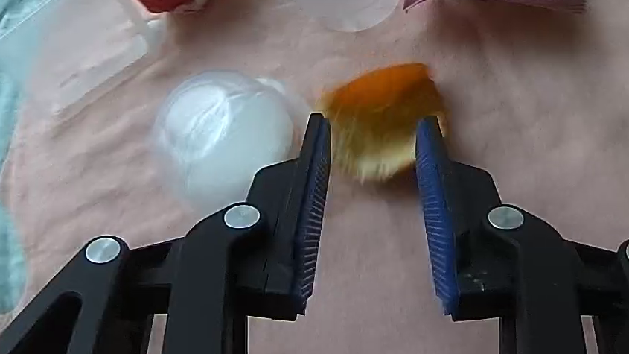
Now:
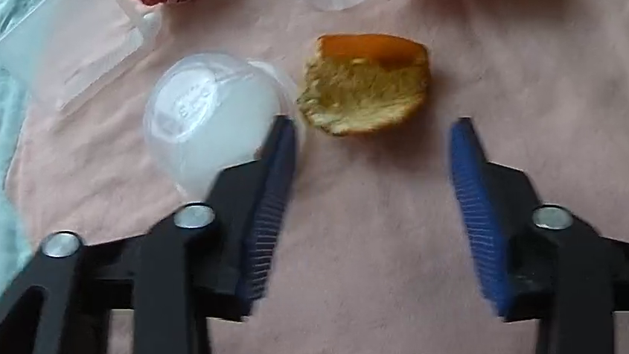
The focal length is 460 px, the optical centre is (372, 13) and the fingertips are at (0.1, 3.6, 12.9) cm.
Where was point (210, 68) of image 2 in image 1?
[223, 86]
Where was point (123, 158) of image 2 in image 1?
[124, 169]
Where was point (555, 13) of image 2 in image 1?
[567, 47]
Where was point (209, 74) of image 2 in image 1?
[222, 91]
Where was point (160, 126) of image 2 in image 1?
[172, 141]
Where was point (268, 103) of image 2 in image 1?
[281, 123]
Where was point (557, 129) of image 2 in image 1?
[567, 163]
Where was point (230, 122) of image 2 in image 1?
[244, 141]
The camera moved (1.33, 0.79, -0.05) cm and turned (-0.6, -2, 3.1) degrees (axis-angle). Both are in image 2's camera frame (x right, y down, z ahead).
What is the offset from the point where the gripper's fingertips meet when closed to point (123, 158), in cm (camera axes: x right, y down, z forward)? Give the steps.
Match in image 1: (124, 169)
Lens distortion: large, but it has little effect on this depth
With the camera's turn undone = (124, 169) rotated by (0.6, 2, -3.1) degrees = (154, 173)
Disparity in x = 154 - 123 = 31 px
Pixels from centre = 154 - 372 = -218 px
Depth = (focal length * move right - pixels from centre * move ahead) / disparity = (460 * 1.33 - (-218) * (-0.05)) / 31 = (611.8 - 10.9) / 31 = 600.9 / 31 = 19.4 cm
Right of the camera ~ -12.2 cm
Down from the camera ~ 7.1 cm
Offset = (right, down, depth) - fingertips = (-12.2, 7.1, 19.4) - (0.1, 3.6, 12.9) = (-12.3, 3.5, 6.5) cm
Between the fingers? no
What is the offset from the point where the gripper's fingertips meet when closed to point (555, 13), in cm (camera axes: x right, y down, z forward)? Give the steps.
Match in image 1: (567, 47)
Lens distortion: too large to triangulate
Depth by eye ~ 16.8 cm
Right of the camera ~ 7.1 cm
Down from the camera ~ 0.0 cm
Offset = (right, down, depth) - fingertips = (7.1, 0.0, 16.8) - (0.1, 3.6, 12.9) = (7.0, -3.6, 3.9) cm
Between the fingers? no
